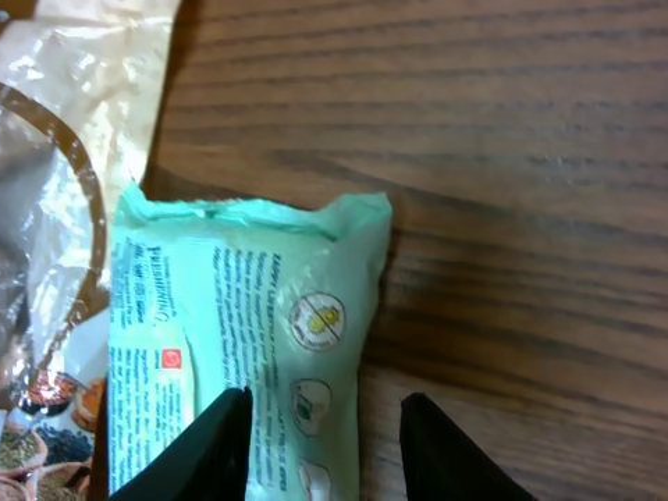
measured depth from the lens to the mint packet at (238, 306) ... 106 millimeters
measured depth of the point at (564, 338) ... 112 millimeters
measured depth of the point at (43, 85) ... 128 millimeters
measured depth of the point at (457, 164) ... 118 millimeters
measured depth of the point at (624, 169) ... 108 millimeters
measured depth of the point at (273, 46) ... 132 millimeters
